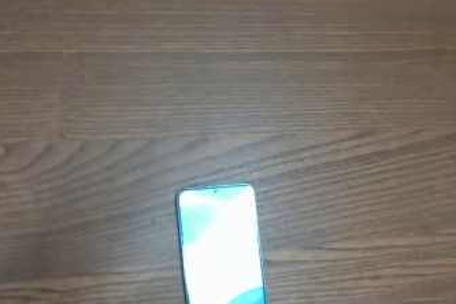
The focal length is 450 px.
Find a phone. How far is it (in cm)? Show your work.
Location: (219, 230)
Edges: (184, 274), (261, 266)
Span in pixels = sqrt((261 - 184)^2 + (274 - 266)^2) = 77 px
Physical span: about 7.4 cm
Depth = focal length * physical span / span in pixels = 450 * 7.4 / 77 = 43.2 cm
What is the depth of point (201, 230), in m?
0.423
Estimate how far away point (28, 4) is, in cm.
42.5
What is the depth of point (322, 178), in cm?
47.4
